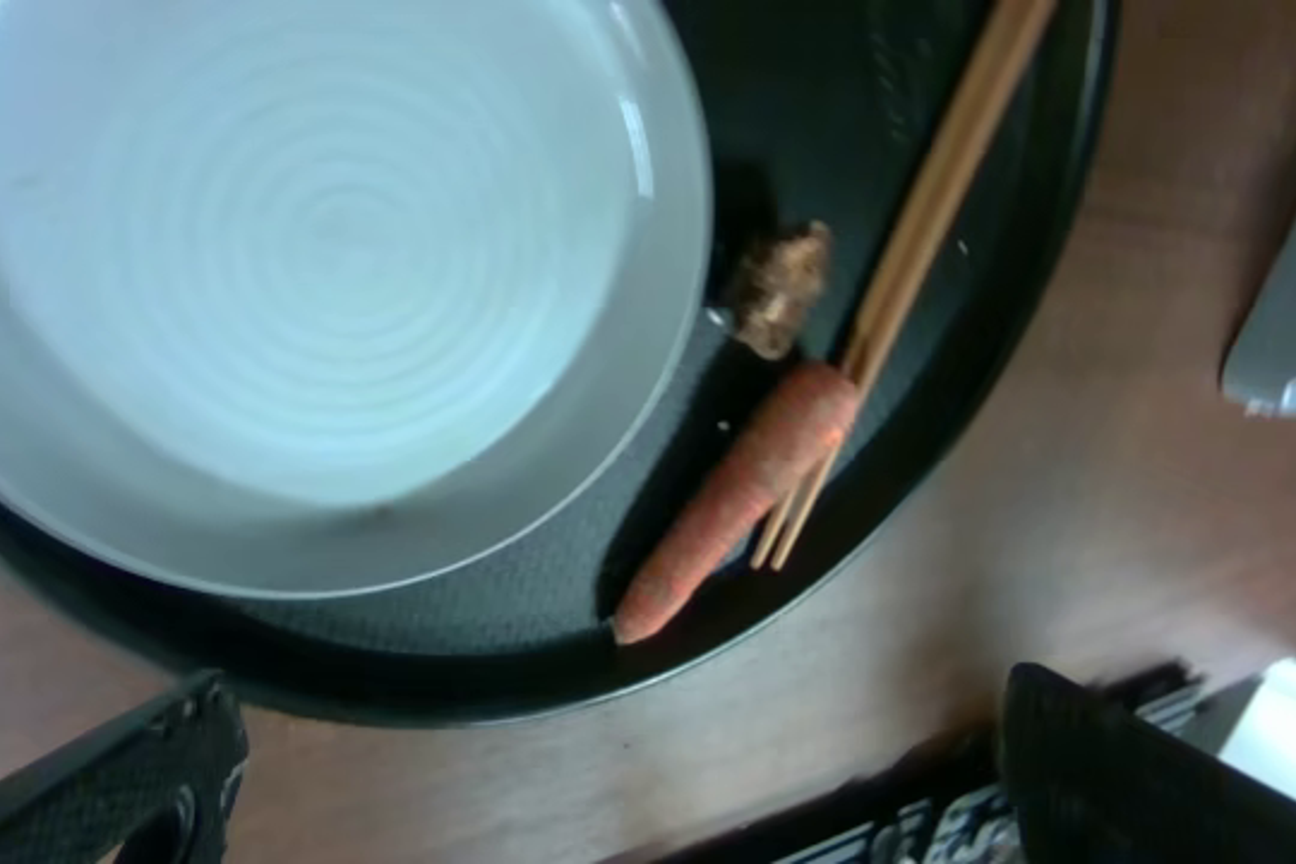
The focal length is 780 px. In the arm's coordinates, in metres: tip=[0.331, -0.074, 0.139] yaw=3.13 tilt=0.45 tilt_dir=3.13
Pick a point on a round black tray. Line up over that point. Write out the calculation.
Round black tray: pixel (476, 646)
Spot straight below the gripper: (394, 342)
Error right in the picture ≈ 0.015 m
Error up in the picture ≈ -0.118 m
Picture right, in the arm's axes = (cos(yaw), sin(yaw)) = (cos(3.13), sin(3.13)) = (-1.000, 0.012)
Picture up, in the arm's axes = (-sin(yaw), cos(yaw)) = (-0.012, -1.000)
Move = error right × picture right + error up × picture up = 0.015 × (-1.000, 0.012) + (-0.118) × (-0.012, -1.000) = (-0.014, 0.118) m
Target = tip + move = (0.331, -0.074) + (-0.014, 0.118) = (0.317, 0.044) m
Distance to move = √((-0.014)² + 0.118²) = 0.119 m
Lined up already (within 0.02 m)? 0.119 ≥ 0.02, so no
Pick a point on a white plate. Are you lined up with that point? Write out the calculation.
White plate: pixel (279, 241)
Spot straight below the gripper: (394, 342)
Error right in the picture ≈ -0.024 m
Error up in the picture ≈ 0.031 m
Picture right, in the arm's axes = (cos(yaw), sin(yaw)) = (cos(3.13), sin(3.13)) = (-1.000, 0.012)
Picture up, in the arm's axes = (-sin(yaw), cos(yaw)) = (-0.012, -1.000)
Move = error right × picture right + error up × picture up = -0.024 × (-1.000, 0.012) + 0.031 × (-0.012, -1.000) = (0.024, -0.031) m
Target = tip + move = (0.331, -0.074) + (0.024, -0.031) = (0.355, -0.105) m
Distance to move = √(0.024² + (-0.031)²) = 0.039 m
Lined up (within 0.02 m)? 0.039 ≥ 0.02, so no
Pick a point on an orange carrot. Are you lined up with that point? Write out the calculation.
Orange carrot: pixel (802, 418)
Spot straight below the gripper: (394, 342)
Error right in the picture ≈ 0.127 m
Error up in the picture ≈ -0.039 m
Picture right, in the arm's axes = (cos(yaw), sin(yaw)) = (cos(3.13), sin(3.13)) = (-1.000, 0.012)
Picture up, in the arm's axes = (-sin(yaw), cos(yaw)) = (-0.012, -1.000)
Move = error right × picture right + error up × picture up = 0.127 × (-1.000, 0.012) + (-0.039) × (-0.012, -1.000) = (-0.127, 0.041) m
Target = tip + move = (0.331, -0.074) + (-0.127, 0.041) = (0.204, -0.033) m
Distance to move = √((-0.127)² + 0.041²) = 0.133 m
Lined up (within 0.02 m)? 0.133 ≥ 0.02, so no
